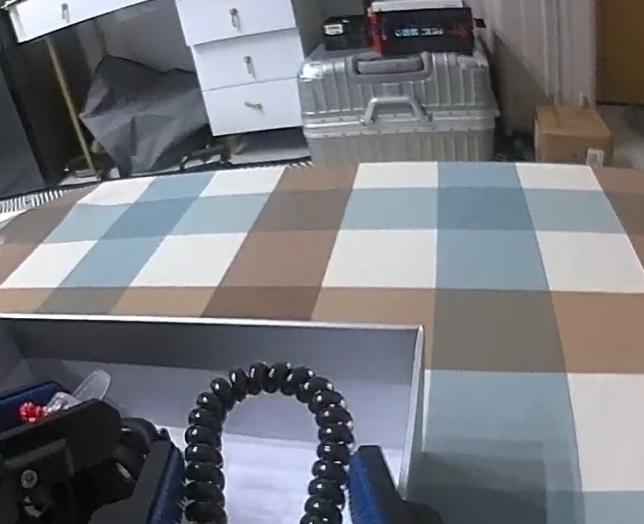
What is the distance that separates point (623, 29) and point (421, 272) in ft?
6.082

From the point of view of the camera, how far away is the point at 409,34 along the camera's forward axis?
1.171 metres

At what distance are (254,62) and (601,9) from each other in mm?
1221

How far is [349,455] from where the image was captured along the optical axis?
0.123m

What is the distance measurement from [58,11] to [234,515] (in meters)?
1.749

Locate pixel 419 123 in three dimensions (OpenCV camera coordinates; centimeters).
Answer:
(23.4, -33.2, 124.9)

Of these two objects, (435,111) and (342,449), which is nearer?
(342,449)

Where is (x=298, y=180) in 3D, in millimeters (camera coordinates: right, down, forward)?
(-18, -66, 433)

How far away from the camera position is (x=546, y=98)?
52.60 inches

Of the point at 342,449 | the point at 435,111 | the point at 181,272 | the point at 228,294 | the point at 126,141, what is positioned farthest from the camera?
the point at 126,141

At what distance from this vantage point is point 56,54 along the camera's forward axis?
63.94 inches

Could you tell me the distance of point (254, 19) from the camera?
4.637 feet

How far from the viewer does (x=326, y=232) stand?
35.5 centimetres

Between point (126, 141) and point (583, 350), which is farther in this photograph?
point (126, 141)

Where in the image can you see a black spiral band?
[203, 466]

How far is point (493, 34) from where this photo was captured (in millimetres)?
1283

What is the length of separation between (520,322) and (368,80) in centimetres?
107.9

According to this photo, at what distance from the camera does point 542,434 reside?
19.8 centimetres
